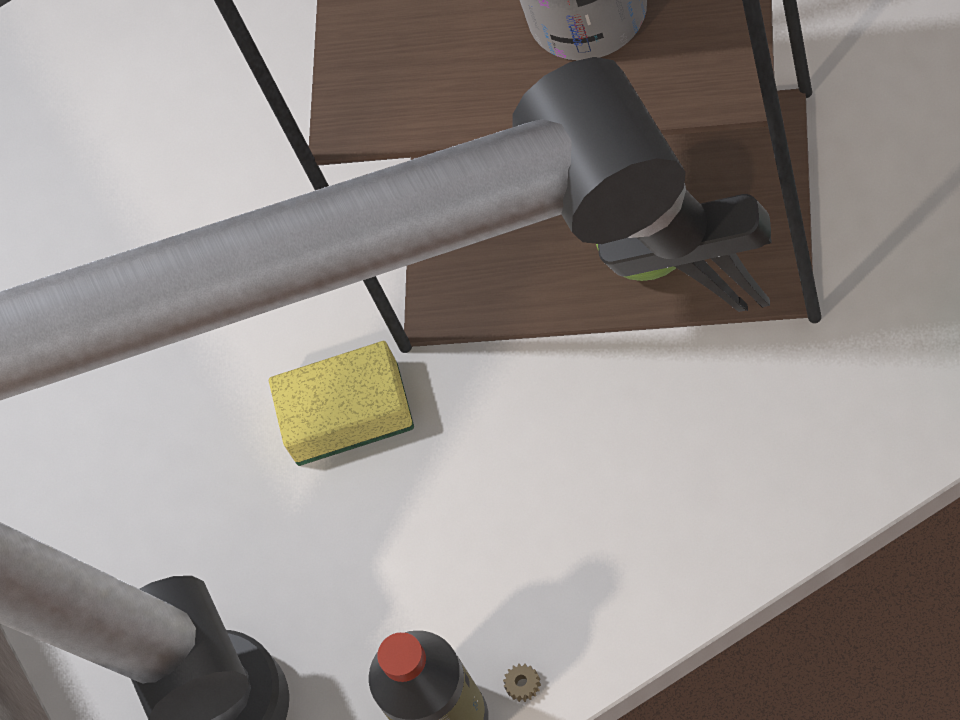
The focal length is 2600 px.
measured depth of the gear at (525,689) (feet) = 6.0
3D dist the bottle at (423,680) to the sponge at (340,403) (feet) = 0.9
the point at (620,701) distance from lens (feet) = 6.0
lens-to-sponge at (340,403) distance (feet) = 6.3
